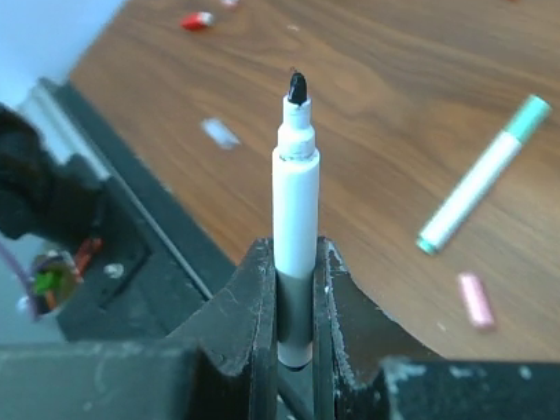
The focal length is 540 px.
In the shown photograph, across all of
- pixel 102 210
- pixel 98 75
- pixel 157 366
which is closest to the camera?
pixel 157 366

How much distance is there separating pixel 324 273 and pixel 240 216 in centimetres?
34.4

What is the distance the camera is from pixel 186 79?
568 mm

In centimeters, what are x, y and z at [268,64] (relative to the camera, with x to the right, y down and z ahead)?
(-1.0, -13.7, 50.4)

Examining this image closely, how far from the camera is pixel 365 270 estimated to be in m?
0.372

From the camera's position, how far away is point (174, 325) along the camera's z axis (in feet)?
1.461

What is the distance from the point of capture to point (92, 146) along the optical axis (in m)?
0.617

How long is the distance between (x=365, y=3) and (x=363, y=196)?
0.186 metres

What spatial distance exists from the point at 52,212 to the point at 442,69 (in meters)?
0.352

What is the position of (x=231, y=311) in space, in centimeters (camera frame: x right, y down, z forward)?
(-0.8, 1.7, 9.4)

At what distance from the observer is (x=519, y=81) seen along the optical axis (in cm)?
35.7

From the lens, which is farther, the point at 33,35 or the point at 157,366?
the point at 33,35

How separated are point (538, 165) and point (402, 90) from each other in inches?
4.79

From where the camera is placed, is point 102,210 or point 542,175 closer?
point 542,175

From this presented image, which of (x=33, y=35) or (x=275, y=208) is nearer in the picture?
(x=275, y=208)

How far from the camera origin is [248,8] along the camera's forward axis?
55.3cm

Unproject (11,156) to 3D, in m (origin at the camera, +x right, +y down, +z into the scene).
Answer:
(-0.212, -0.043, 0.432)

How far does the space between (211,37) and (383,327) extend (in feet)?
1.750

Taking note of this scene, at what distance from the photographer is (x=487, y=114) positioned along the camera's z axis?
362mm

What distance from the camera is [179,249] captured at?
0.481 meters

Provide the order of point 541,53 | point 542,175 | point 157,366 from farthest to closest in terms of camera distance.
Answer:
1. point 541,53
2. point 542,175
3. point 157,366

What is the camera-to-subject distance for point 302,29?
49.6 centimetres

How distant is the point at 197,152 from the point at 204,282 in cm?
13.2
